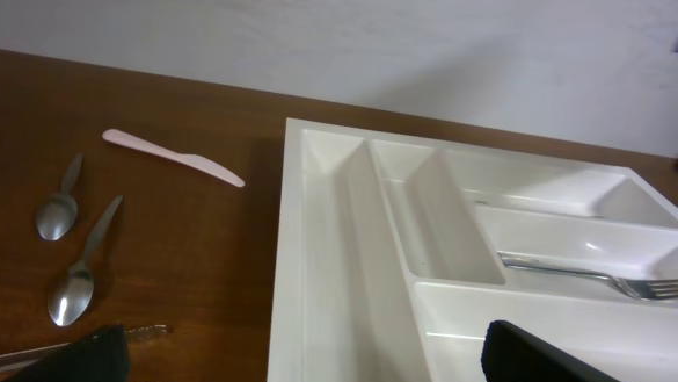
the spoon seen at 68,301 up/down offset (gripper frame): 9.3 cm down
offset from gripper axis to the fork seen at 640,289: 33.0 cm to the right; 16.2 cm down
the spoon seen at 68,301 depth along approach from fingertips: 12.6 cm
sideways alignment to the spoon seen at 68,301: 16.0 cm to the left
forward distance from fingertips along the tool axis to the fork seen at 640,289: 22.8 cm
